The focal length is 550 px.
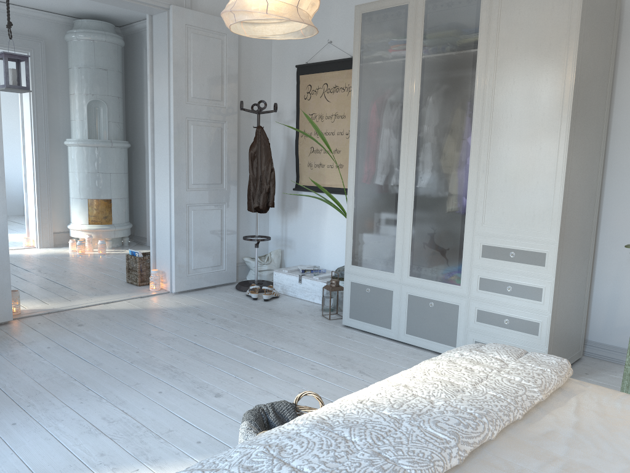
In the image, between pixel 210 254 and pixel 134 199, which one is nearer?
pixel 210 254

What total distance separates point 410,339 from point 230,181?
7.58ft

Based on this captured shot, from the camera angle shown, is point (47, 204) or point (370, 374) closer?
point (370, 374)

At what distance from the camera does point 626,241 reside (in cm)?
328

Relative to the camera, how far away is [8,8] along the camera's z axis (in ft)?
15.8

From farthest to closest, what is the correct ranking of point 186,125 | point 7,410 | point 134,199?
point 134,199 → point 186,125 → point 7,410

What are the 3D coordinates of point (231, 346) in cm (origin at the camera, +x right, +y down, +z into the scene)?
(-52, 63, 342)

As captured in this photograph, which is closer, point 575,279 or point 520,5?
point 520,5

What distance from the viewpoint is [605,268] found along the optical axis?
3.37 m

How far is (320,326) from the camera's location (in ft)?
12.8

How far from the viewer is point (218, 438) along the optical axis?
2.28m

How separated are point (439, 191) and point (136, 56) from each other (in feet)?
14.0

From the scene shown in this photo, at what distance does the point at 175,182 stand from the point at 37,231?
3169 mm

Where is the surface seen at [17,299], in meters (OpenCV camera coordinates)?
(-2.13, 0.38, 3.90)

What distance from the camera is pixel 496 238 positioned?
3.05 m

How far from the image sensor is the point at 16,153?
398 inches

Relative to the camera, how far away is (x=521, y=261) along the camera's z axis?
2.98 meters

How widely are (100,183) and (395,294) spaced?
14.8 feet

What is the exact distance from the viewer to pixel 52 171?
680 centimetres

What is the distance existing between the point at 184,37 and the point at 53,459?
342cm

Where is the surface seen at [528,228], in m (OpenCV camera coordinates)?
(1.15, -0.10, 2.93)

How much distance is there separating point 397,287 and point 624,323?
4.54 feet

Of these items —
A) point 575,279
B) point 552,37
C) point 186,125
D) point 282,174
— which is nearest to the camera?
point 552,37
